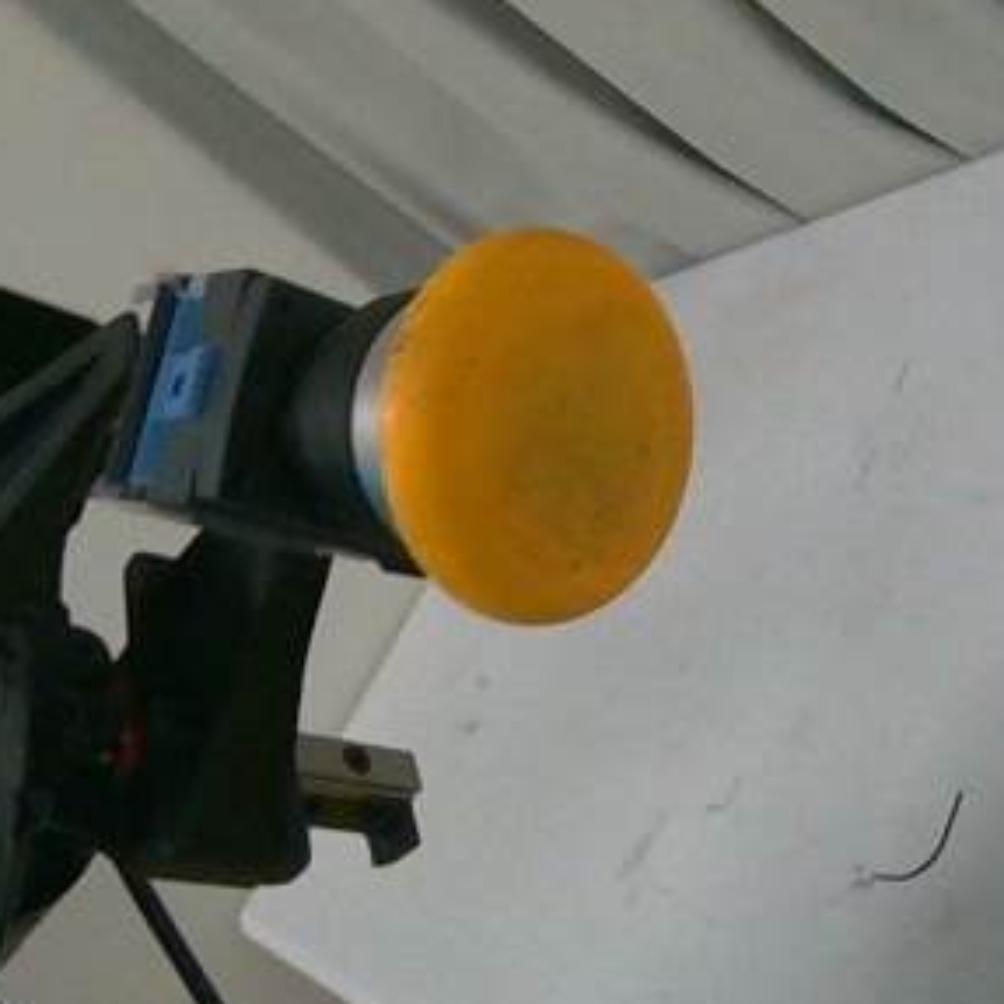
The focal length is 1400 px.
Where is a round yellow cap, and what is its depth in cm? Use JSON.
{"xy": [533, 386], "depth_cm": 12.7}
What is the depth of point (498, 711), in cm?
75.7
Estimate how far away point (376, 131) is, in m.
0.95
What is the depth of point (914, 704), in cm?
50.8
